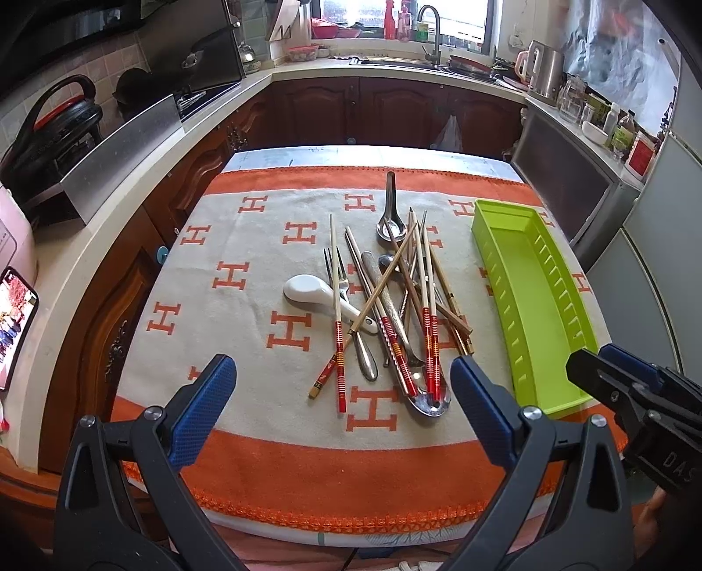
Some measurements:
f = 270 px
Say how far the fork at pixel (x=344, y=285) is from the white ceramic spoon at pixel (x=307, y=292). I need it in cm. Answer in a sentence.
That's roughly 4.7cm.
Which lies at a shorter distance from the camera: the fork at pixel (x=344, y=285) or the surface at (x=490, y=176)? Tell me briefly.
Should be the fork at pixel (x=344, y=285).
Depth of the large metal spoon bowl at pixel (x=428, y=402) from the viewer in cm? Answer in a sentence.
It's about 21.7cm away.
When you look at this picture and think about how far things are from the camera, which would you say is nearer, the surface at (x=542, y=195) or the white ceramic spoon at pixel (x=307, y=292)? Answer in a sentence.
The nearer one is the white ceramic spoon at pixel (x=307, y=292).
